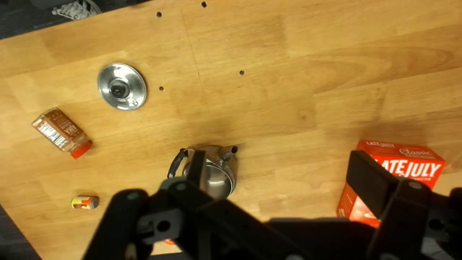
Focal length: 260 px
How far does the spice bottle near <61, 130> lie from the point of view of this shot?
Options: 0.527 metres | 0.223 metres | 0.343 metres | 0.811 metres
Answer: 0.527 metres
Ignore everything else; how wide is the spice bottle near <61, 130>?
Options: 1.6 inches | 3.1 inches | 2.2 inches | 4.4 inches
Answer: 2.2 inches
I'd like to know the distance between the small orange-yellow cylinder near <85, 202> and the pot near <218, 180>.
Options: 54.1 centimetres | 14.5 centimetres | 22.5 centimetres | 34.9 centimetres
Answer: 34.9 centimetres
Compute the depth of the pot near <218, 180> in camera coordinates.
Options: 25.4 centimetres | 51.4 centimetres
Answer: 51.4 centimetres
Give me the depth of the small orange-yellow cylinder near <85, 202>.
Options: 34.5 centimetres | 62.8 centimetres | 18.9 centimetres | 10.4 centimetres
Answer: 62.8 centimetres
